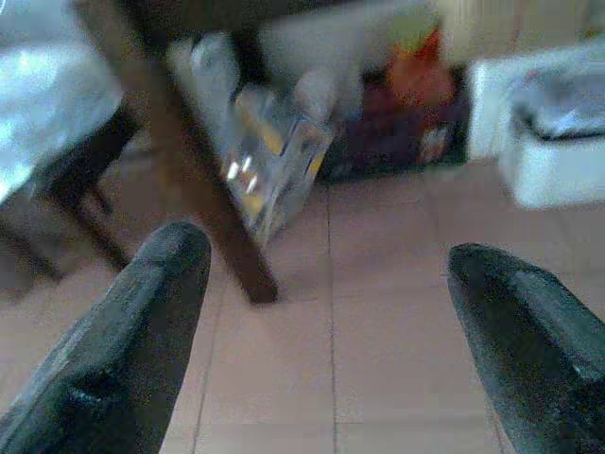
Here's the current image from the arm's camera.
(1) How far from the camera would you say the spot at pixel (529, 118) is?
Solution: That's 818 mm.
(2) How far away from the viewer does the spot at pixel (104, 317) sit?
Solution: 63 mm from the camera.
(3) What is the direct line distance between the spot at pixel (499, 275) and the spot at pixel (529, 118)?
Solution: It's about 893 mm.
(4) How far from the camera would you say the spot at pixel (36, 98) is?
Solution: I'd estimate 651 mm.
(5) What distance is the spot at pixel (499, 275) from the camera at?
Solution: It's roughly 80 mm from the lens.
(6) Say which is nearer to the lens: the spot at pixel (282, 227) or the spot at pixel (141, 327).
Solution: Closer: the spot at pixel (141, 327)
